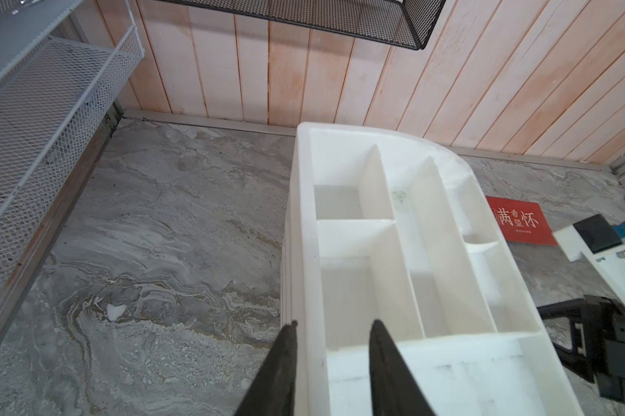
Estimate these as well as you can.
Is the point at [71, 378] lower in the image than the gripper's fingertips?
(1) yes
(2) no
(1)
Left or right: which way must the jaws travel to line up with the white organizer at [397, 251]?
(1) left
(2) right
(2)
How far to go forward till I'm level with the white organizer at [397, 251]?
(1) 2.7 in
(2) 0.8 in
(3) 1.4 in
(1)
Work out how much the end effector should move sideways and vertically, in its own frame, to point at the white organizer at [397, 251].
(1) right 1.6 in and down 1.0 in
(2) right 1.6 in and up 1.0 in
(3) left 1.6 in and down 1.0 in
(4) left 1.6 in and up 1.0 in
(1)
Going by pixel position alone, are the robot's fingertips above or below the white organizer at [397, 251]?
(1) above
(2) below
(2)
